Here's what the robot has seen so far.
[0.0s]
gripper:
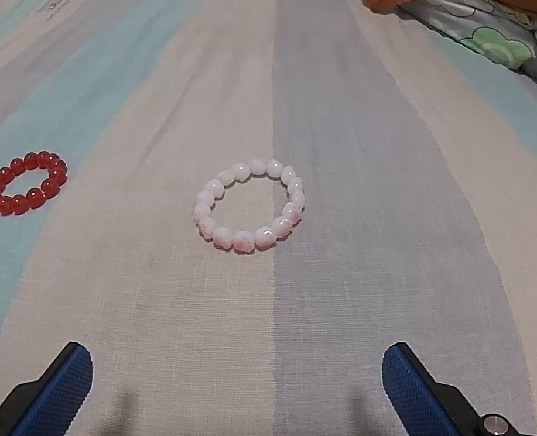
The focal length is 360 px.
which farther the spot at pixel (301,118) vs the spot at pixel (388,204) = The spot at pixel (301,118).
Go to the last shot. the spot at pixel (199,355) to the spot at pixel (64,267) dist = 98mm.
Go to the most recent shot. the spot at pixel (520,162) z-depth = 299mm.
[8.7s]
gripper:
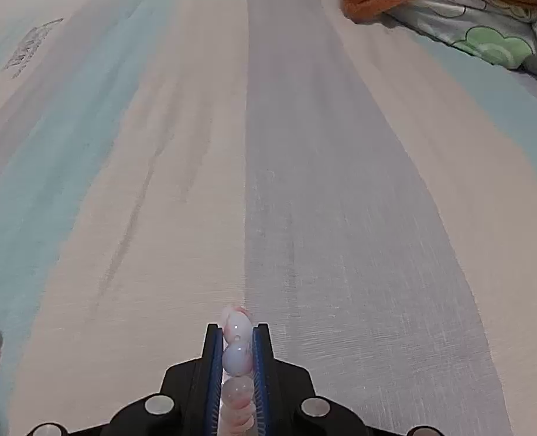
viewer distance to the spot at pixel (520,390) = 161mm.
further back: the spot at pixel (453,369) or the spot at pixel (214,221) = The spot at pixel (214,221).
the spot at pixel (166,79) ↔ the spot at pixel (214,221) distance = 281mm.
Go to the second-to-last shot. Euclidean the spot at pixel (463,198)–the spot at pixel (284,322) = 175mm.
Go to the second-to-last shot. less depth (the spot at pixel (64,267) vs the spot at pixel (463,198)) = The spot at pixel (64,267).
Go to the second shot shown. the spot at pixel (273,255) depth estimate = 240mm.
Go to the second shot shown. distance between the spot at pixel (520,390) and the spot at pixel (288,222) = 198mm.
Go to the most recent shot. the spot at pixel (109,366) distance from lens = 188mm.
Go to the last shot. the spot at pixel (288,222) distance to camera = 261mm.
